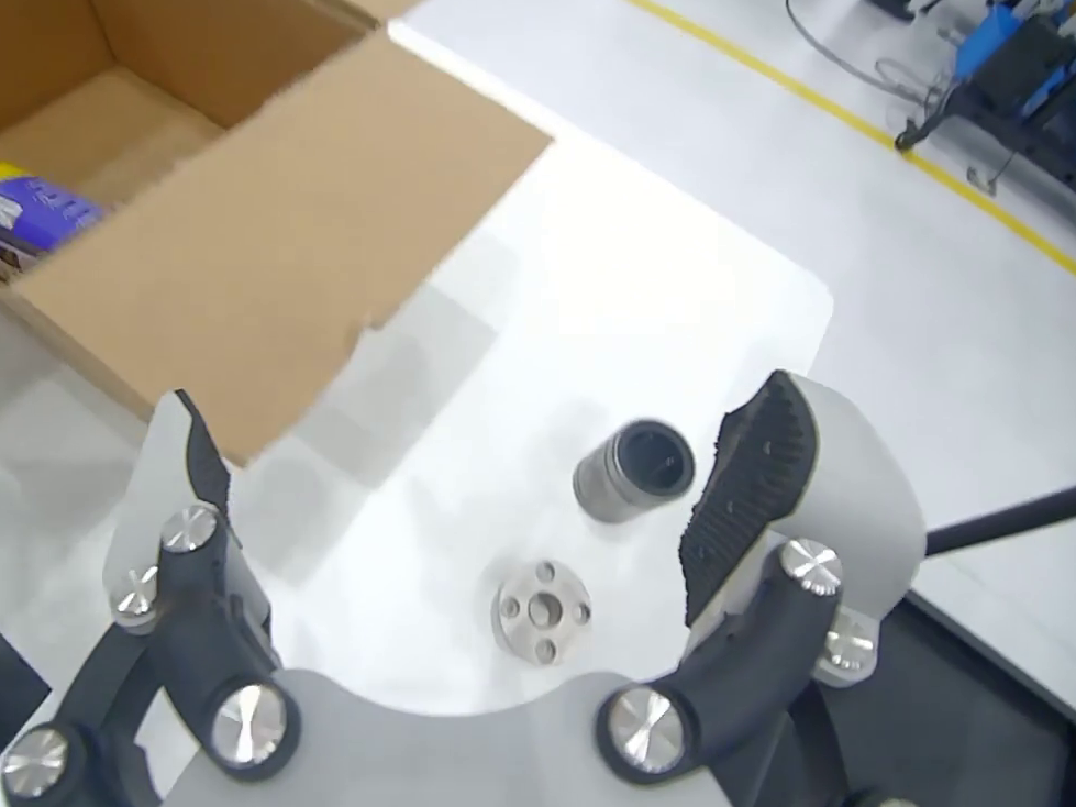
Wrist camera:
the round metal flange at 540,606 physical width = 5.4 cm
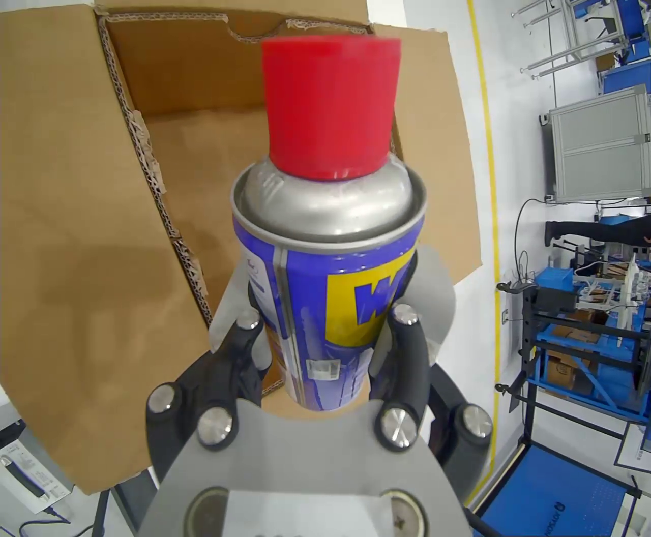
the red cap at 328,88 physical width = 3.3 cm
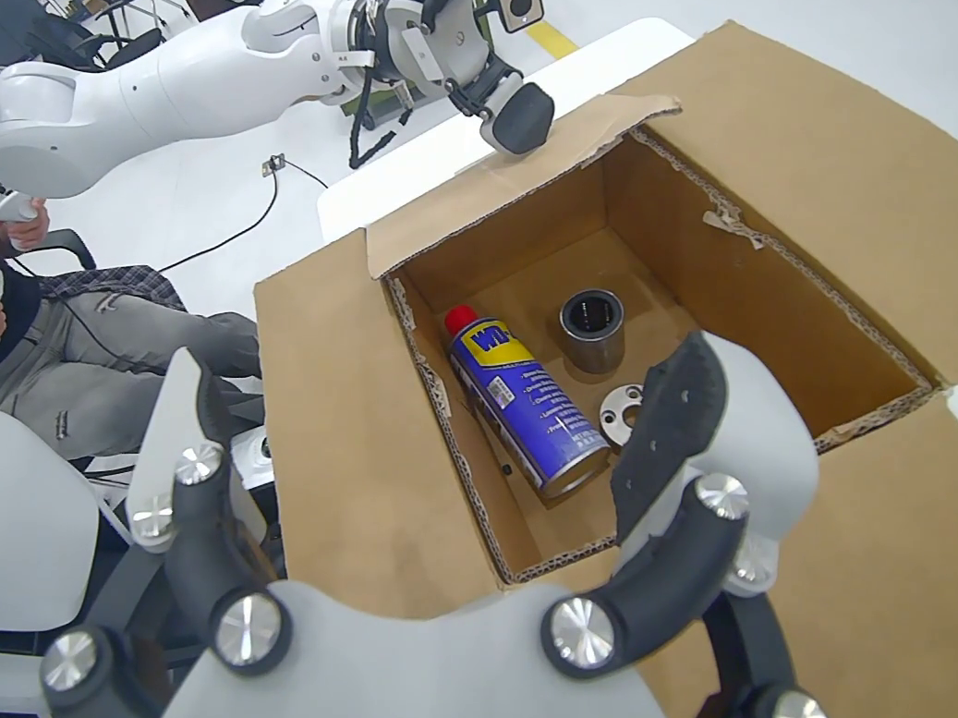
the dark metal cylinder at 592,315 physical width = 4.7 cm
